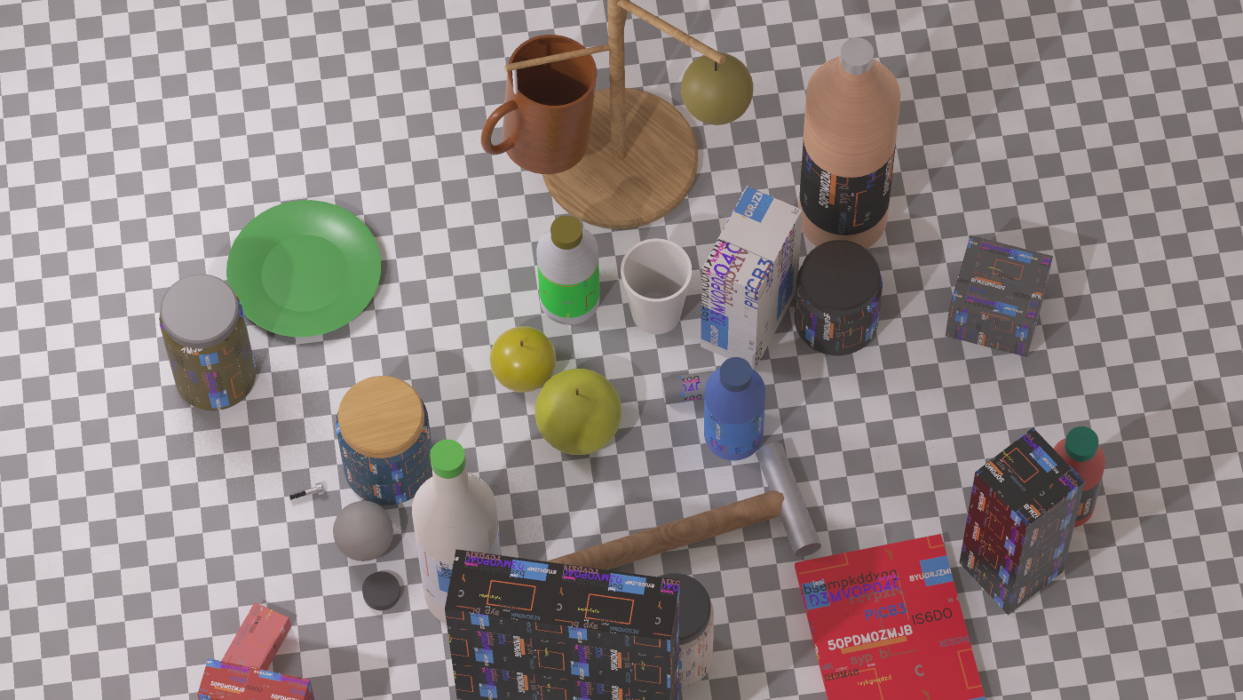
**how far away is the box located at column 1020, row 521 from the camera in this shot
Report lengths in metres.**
3.32 m

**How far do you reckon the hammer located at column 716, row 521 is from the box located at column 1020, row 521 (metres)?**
0.33 m

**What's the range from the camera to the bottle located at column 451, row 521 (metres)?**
3.31 m

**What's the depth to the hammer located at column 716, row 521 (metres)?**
3.51 m

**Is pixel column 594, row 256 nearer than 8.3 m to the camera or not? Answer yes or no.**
Yes

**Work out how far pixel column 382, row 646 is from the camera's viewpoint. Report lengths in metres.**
3.49 m

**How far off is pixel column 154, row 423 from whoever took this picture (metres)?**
3.59 m

